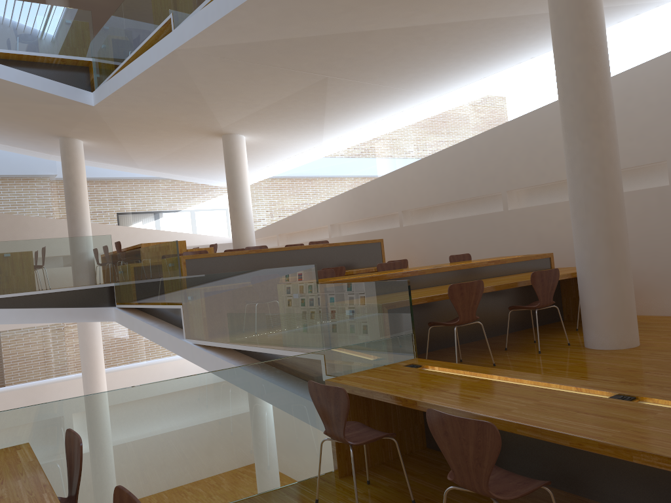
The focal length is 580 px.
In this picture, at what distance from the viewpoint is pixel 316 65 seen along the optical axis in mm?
7308

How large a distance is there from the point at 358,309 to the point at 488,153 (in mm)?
4425

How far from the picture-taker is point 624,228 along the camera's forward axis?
479 centimetres

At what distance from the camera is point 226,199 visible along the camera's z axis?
50.4 feet

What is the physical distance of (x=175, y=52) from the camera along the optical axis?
6.72 meters

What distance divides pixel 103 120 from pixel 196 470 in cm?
822

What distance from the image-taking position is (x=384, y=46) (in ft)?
22.3

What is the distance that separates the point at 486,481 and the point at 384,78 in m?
6.51

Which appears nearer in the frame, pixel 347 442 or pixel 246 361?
pixel 347 442

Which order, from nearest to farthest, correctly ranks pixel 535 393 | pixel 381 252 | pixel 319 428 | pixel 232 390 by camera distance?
pixel 535 393
pixel 232 390
pixel 319 428
pixel 381 252

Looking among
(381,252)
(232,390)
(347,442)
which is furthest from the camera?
(381,252)

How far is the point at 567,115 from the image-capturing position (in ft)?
16.1

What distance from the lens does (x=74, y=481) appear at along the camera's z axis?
8.24 feet

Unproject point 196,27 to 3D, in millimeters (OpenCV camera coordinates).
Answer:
(-1472, -2383, 6171)

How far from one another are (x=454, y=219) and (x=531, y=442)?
18.7ft

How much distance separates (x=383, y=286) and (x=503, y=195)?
4.24 m

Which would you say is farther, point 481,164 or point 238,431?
point 481,164

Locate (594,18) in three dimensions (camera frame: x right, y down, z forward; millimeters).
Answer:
(2122, -1918, 4770)

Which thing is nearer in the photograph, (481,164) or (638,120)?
(638,120)

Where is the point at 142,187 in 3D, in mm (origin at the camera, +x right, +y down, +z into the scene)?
(-4707, -1558, 14174)

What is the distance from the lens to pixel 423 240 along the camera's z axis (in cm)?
928

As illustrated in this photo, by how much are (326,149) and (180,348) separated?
5.76 metres

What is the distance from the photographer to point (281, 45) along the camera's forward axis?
21.8 ft
